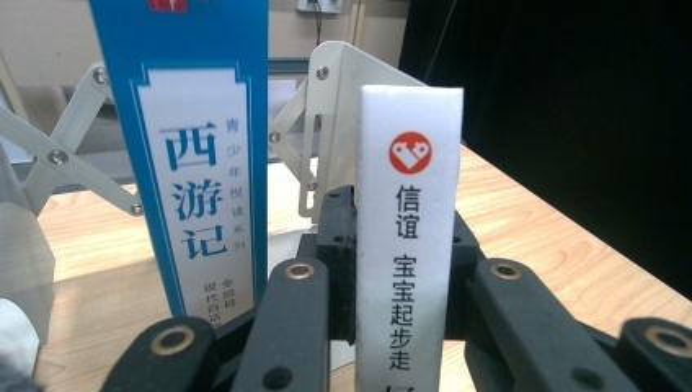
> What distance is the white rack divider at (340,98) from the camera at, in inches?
10.6in
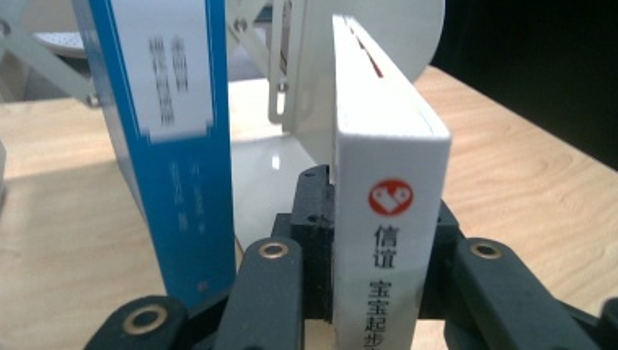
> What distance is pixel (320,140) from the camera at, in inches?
11.1in
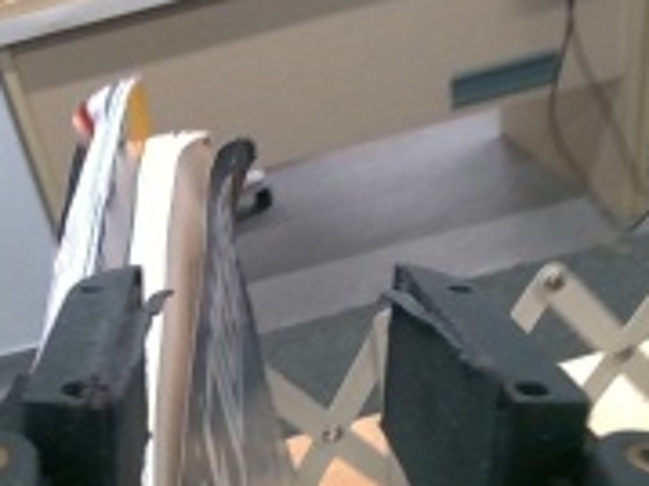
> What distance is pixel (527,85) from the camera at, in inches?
65.2in
